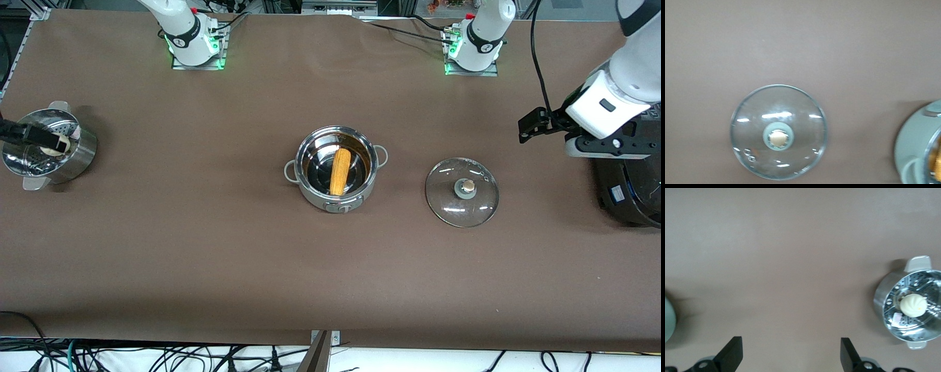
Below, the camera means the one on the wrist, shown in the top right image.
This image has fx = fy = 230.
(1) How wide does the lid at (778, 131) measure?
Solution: The estimated width of the lid at (778, 131) is 23.7 cm.
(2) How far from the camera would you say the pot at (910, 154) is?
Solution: The distance between the lens and the pot at (910, 154) is 50.5 cm.
